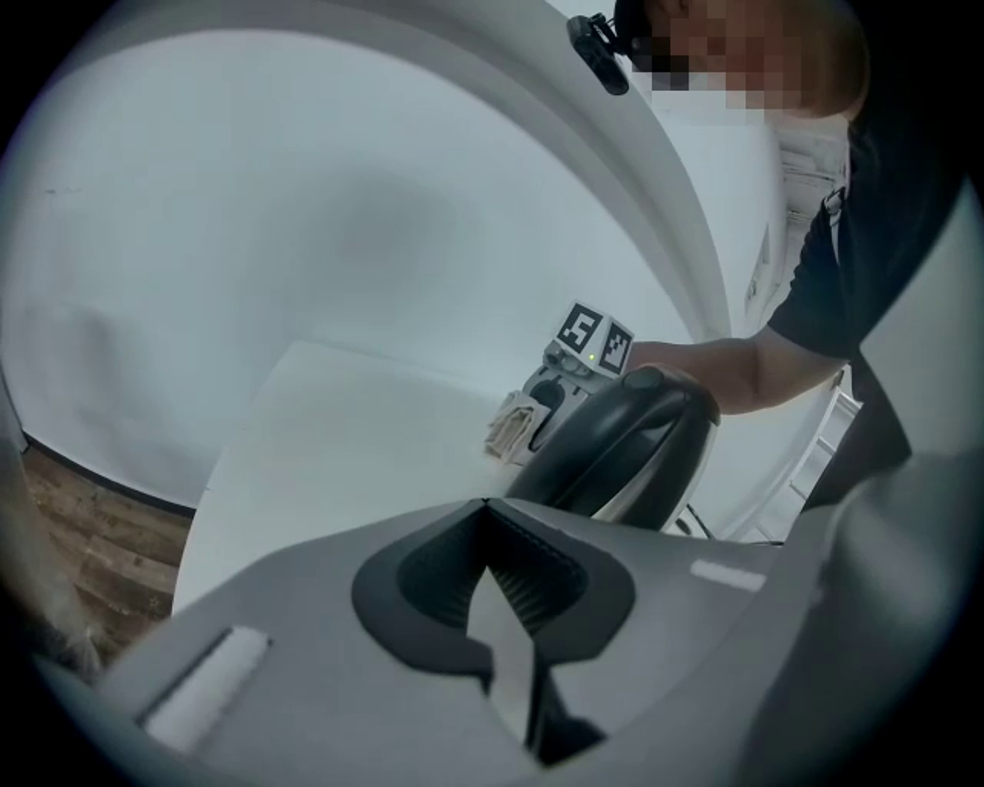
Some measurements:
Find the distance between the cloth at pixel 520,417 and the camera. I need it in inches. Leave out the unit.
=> 10.2
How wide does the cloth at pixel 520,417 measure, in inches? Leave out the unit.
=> 2.0
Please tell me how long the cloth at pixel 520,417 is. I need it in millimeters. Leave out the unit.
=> 84
